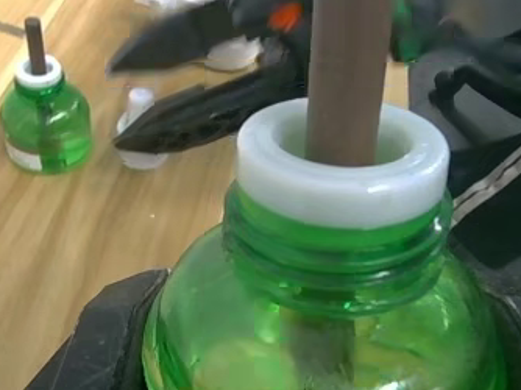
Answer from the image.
Input: The small white cap seen at (x=387, y=194) or the green liquid bottle seen at (x=44, y=116), which one's closer?
Output: That's the small white cap.
